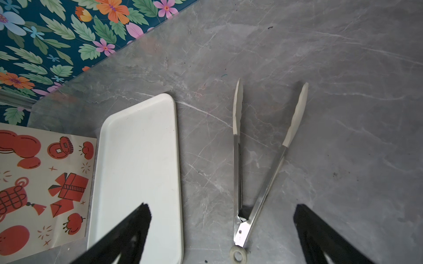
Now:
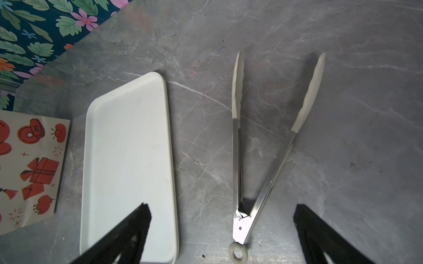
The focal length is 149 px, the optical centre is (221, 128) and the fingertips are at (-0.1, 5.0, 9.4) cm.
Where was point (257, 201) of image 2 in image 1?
[254, 207]
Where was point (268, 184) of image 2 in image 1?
[264, 192]
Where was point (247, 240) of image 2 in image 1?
[246, 243]
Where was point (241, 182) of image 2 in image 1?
[241, 190]
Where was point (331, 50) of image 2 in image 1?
[314, 79]
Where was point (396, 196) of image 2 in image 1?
[371, 201]
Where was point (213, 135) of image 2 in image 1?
[216, 149]
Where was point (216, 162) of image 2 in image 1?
[218, 173]
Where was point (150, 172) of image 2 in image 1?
[158, 182]
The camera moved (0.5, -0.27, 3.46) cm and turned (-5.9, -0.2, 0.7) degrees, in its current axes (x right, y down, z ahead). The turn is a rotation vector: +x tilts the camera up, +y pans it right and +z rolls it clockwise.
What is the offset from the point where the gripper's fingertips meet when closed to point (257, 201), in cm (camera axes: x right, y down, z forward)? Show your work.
In image 1: (254, 207)
Lens distortion: small
Corrected for the turn = (254, 207) rotated by (5.9, 0.2, -0.7) degrees = (254, 188)
Shift in y = 188 - 201 = -13 px
Pixels from centre = 188 - 128 = 60 px
Depth = (focal length * move down - pixels from centre * move ahead) / shift = (149 * (-0.27) - 60 * 3.46) / (-13) = (-40.23 - 207.6) / (-13) = -247.83 / (-13) = 19.1 cm
Right of the camera ≈ 4.6 cm
Down from the camera ≈ 8.9 cm
Offset = (right, down, depth) - fingertips = (4.6, 8.9, 19.1) - (-0.1, 5.0, 9.4) = (4.7, 3.9, 9.7) cm
Would the fingertips close on that exact spot? no
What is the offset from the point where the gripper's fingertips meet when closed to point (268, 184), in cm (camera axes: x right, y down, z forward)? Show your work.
In image 1: (264, 192)
Lens distortion: small, but non-square pixels can throw off triangulation
Depth by eye ≈ 18.3 cm
Right of the camera ≈ 5.8 cm
Down from the camera ≈ 6.6 cm
Offset = (right, down, depth) - fingertips = (5.8, 6.6, 18.3) - (-0.1, 5.0, 9.4) = (5.9, 1.6, 8.9) cm
Would the fingertips close on that exact spot? no
